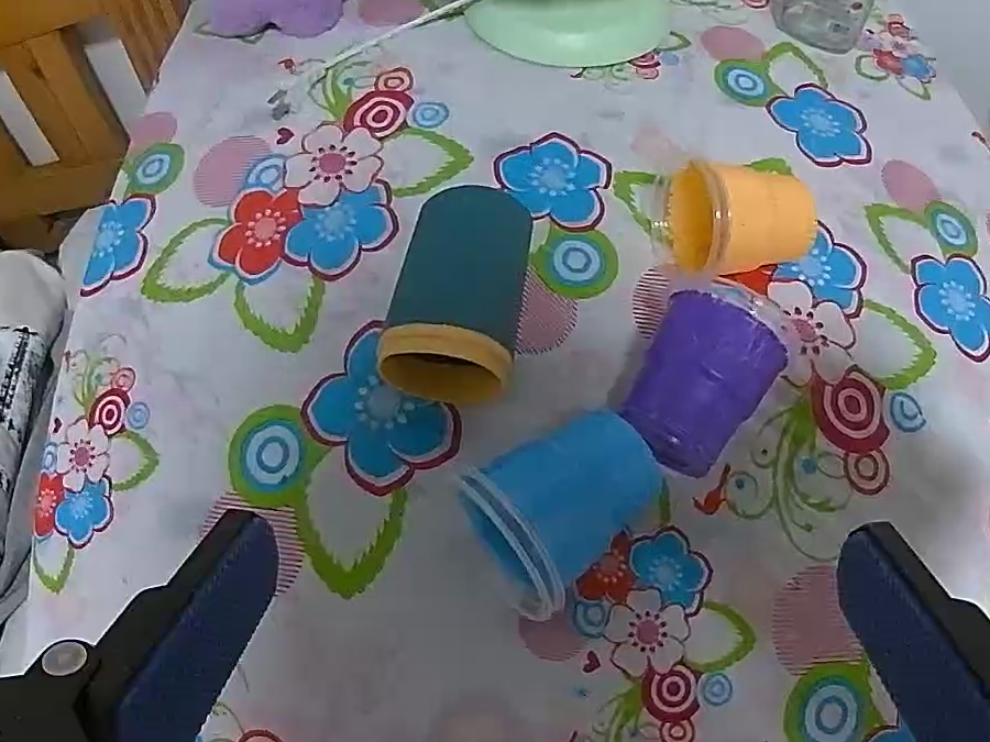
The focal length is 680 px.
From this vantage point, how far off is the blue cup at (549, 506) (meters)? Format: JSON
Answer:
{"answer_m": 0.264}
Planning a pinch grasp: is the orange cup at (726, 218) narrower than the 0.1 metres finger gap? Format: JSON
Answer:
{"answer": true}
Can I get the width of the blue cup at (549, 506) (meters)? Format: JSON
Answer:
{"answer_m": 0.057}
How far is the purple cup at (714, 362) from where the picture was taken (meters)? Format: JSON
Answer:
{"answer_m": 0.305}
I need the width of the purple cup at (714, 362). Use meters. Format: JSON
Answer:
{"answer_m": 0.078}
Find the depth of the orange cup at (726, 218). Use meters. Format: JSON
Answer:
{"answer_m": 0.345}
